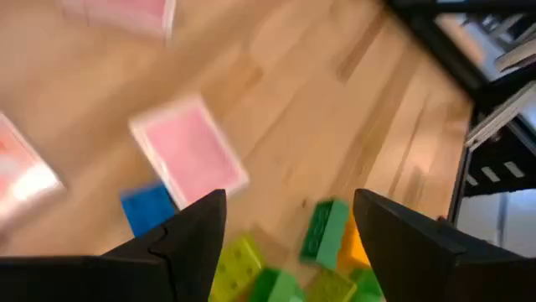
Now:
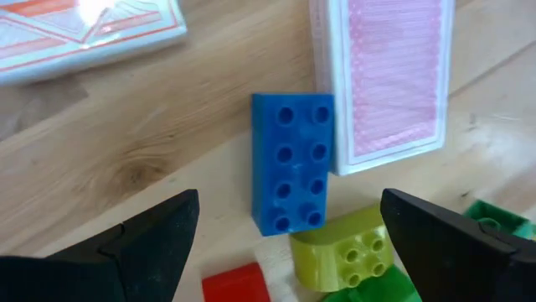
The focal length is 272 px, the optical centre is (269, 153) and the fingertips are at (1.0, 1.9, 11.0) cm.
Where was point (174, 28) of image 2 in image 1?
[50, 189]
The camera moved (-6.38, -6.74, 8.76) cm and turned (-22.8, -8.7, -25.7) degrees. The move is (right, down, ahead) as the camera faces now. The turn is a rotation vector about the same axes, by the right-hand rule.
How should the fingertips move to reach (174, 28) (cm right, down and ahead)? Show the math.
In image 1: (50, 189)
Lens distortion: too large to triangulate
Estimated depth ~ 9.2 cm
Right of the camera = (x - centre x) * depth / focal length = (174 - 269) * 9.2 / 272 = -3.2 cm
Down from the camera = (y - centre y) * depth / focal length = (28 - 153) * 9.2 / 272 = -4.2 cm
From the fingertips = (right, down, depth) - fingertips = (-3.2, -4.2, 9.2) - (1.0, 1.9, 11.0) = (-4.2, -6.1, -1.8) cm
Between the fingers? no
